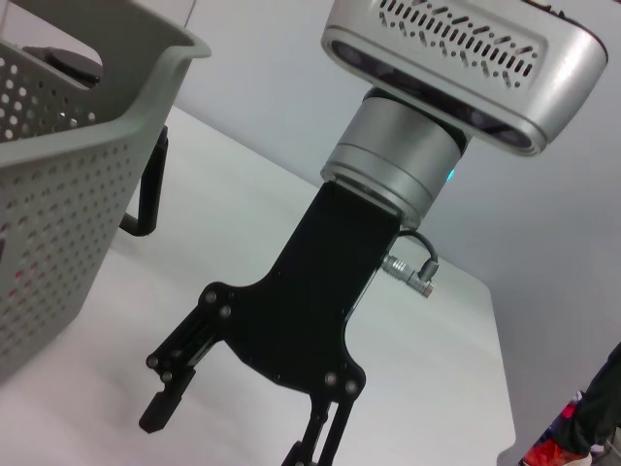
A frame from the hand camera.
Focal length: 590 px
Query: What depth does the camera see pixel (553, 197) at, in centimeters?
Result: 81.8
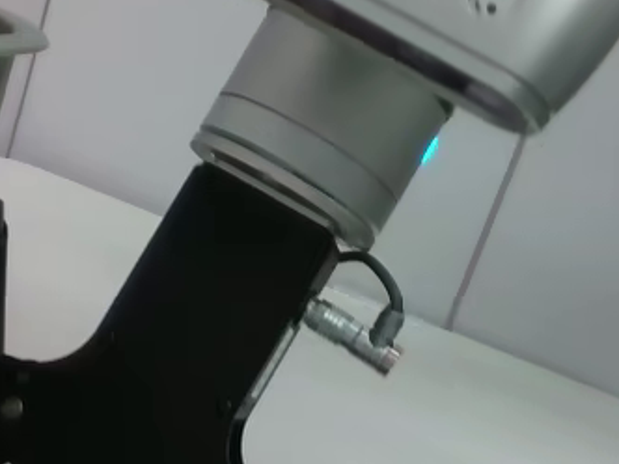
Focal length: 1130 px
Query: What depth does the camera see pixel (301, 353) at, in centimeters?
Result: 71.0
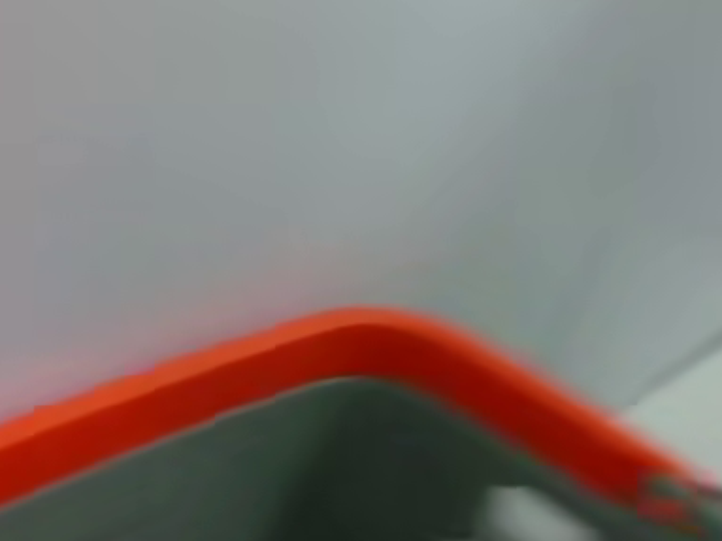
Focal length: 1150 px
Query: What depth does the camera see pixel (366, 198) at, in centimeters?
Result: 38.1
